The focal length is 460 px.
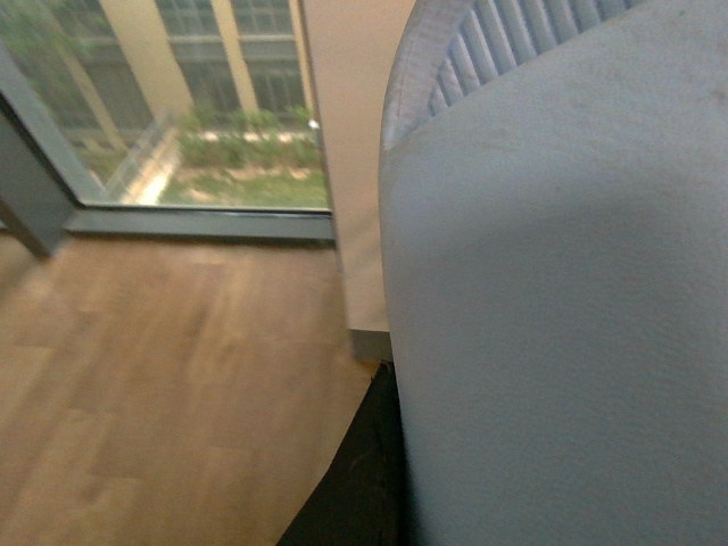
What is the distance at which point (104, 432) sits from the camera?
0.828m

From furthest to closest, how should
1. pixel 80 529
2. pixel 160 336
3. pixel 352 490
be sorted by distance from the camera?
1. pixel 160 336
2. pixel 80 529
3. pixel 352 490

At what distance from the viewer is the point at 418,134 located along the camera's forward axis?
8.1cm

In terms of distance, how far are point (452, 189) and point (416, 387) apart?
0.107ft

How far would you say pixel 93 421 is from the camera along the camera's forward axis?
0.844 m

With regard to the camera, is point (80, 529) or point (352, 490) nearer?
point (352, 490)

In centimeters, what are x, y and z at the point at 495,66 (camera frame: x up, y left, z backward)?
(3.6, -2.2, -7.6)

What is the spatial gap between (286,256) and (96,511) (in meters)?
0.610

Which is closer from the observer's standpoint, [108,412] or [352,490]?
[352,490]

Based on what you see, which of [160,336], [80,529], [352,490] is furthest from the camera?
[160,336]

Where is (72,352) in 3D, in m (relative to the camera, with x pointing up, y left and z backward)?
(-0.152, 0.609, -0.940)

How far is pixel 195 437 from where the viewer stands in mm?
812

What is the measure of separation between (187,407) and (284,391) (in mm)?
186

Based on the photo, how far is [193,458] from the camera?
0.787 metres

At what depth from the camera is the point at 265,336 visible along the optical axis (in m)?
0.943

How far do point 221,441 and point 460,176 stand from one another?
838 millimetres

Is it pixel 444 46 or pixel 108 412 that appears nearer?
pixel 444 46

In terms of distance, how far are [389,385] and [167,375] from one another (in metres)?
0.922

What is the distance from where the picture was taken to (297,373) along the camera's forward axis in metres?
0.887

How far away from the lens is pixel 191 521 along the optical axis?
72.0cm

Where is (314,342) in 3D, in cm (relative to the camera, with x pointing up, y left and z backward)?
(-13.0, 10.0, -92.9)

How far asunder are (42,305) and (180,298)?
31.4 cm

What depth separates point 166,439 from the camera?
813 mm
